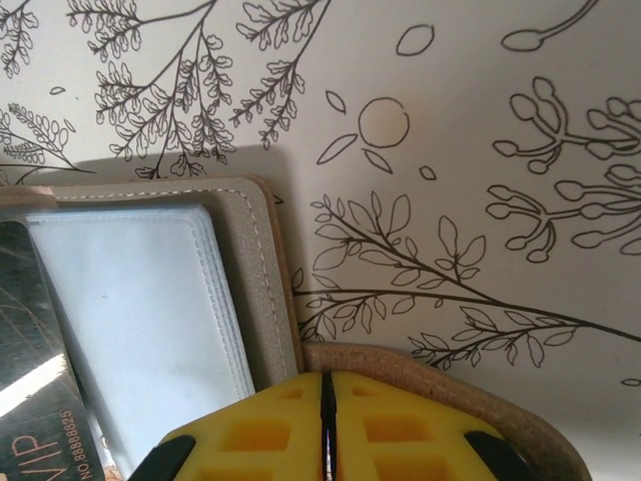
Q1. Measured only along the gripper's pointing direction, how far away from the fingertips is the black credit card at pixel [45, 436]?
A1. 0.3 inches

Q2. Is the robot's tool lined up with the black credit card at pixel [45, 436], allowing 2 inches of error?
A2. no

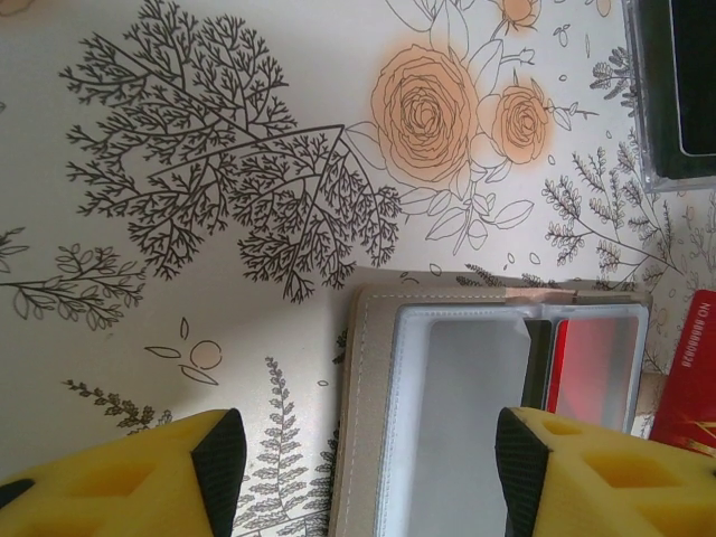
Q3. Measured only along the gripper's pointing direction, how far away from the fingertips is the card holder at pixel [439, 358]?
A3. 1.4 inches

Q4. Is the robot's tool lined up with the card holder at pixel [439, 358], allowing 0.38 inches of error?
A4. no

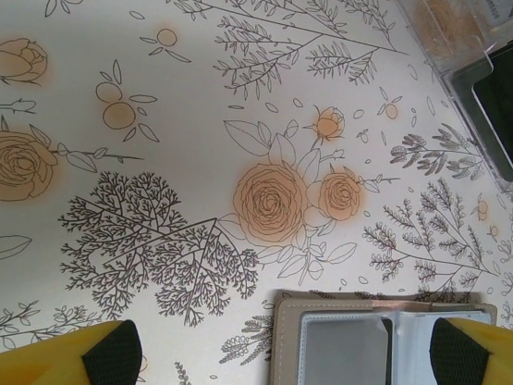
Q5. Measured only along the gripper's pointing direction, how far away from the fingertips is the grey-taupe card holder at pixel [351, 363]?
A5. 2.3 inches

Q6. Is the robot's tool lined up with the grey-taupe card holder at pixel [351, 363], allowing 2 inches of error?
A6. no

